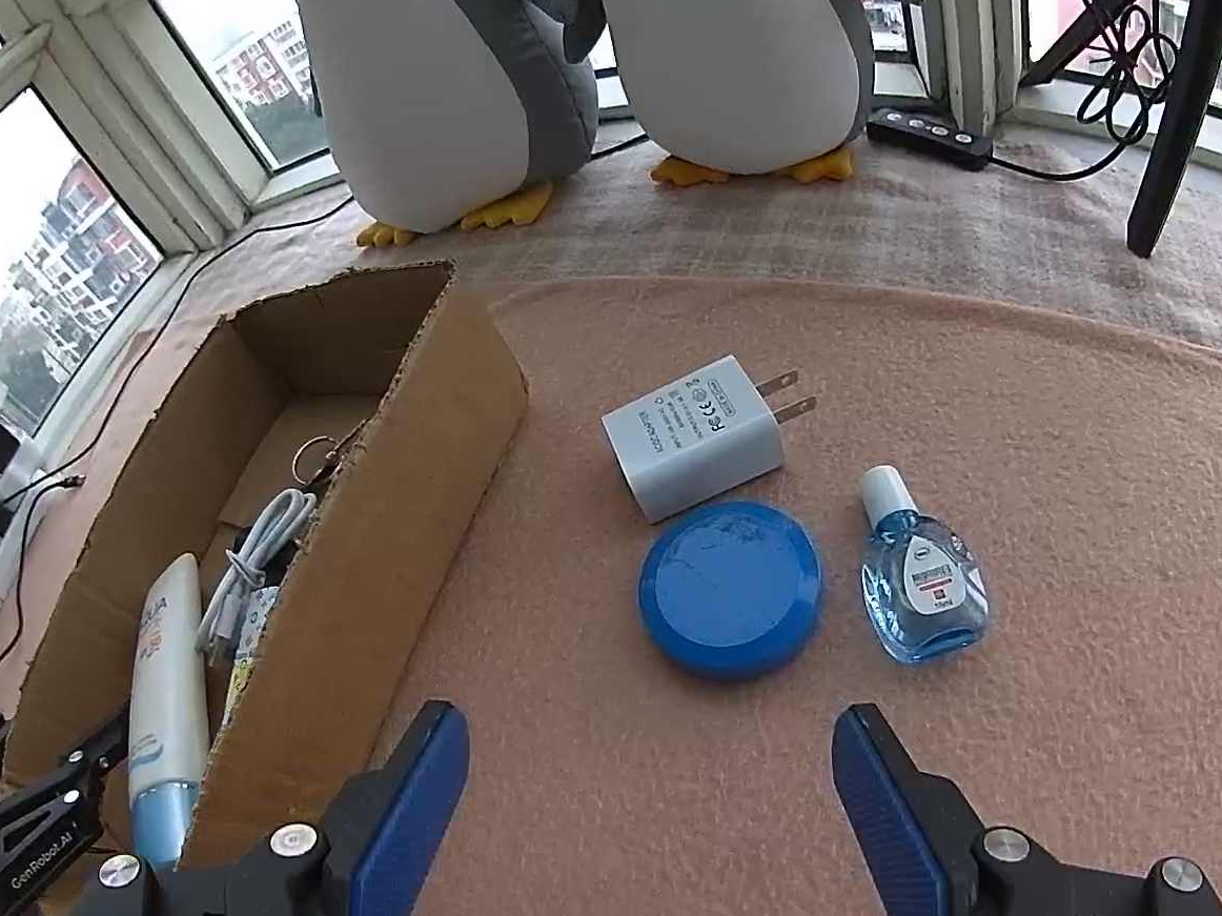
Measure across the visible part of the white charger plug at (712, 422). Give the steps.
Physical span ≈ 3.7 cm
Opposite edges: (690, 374), (741, 482)
Span in pixels = √((741 - 690)² + (482 - 374)²) = 119 px
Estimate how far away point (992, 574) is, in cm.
16.0
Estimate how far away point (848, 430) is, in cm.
19.6
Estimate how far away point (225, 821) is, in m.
0.126
